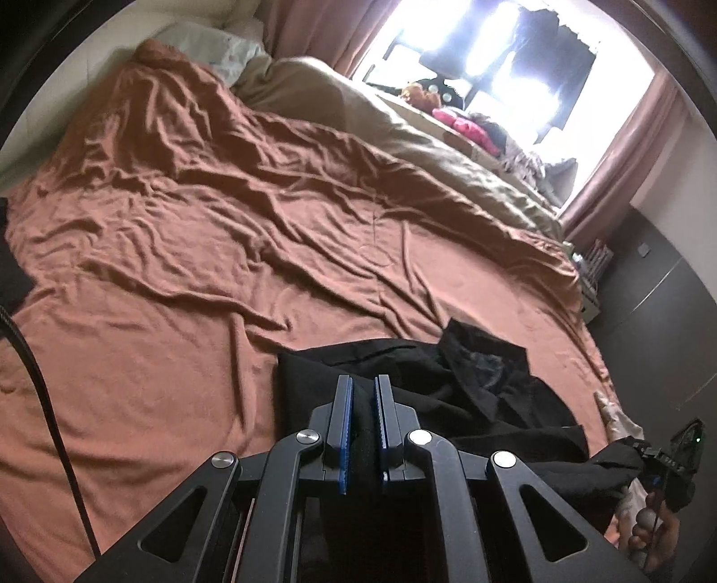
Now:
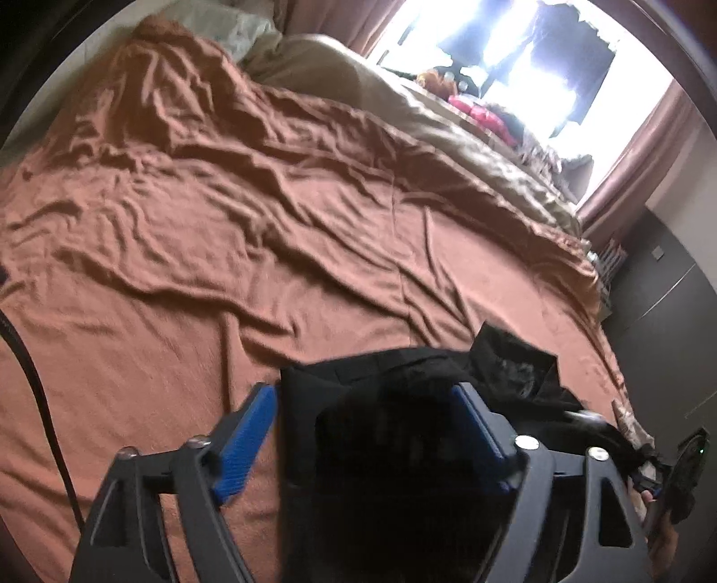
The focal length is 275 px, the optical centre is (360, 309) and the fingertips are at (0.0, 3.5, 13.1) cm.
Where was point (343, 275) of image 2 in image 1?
[328, 283]
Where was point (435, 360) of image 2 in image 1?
[404, 349]
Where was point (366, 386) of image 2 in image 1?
[346, 368]
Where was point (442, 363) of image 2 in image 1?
[410, 351]
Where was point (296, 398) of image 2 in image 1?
[289, 375]
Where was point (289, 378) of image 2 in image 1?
[284, 361]
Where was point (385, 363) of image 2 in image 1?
[362, 351]
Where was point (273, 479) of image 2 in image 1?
[271, 438]
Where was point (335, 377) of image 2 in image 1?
[320, 360]
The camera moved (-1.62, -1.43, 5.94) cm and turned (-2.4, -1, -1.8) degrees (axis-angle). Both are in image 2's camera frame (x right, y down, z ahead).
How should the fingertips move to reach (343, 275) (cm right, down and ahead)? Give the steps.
Same point in image 1: (328, 283)
Lens distortion: small
Corrected for the turn = (328, 283) rotated by (2.4, 1, 1.8) degrees = (334, 270)
Parallax in x = 334 − 343 = -9 px, too small to triangulate
Estimated depth ≈ 29.0 cm
Right of the camera = (x − centre x) × depth / focal length = (343 − 360) × 29.0 / 275 = -1.8 cm
Down from the camera = (y − centre y) × depth / focal length = (275 − 309) × 29.0 / 275 = -3.6 cm
From the fingertips = (right, down, depth) − fingertips = (-1.8, -3.6, 29.0) − (0.0, 3.5, 13.1) = (-1.8, -7.1, 15.9) cm
Between the fingers? no
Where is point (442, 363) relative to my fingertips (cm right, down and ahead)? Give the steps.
Same point in image 1: (410, 351)
Lens distortion: too large to triangulate
Estimated depth ≈ 24.2 cm
Right of the camera ≈ 7.6 cm
Down from the camera ≈ 5.0 cm
From the fingertips = (right, down, depth) − fingertips = (7.6, 5.0, 24.2) − (0.0, 3.5, 13.1) = (7.6, 1.5, 11.1) cm
Between the fingers? no
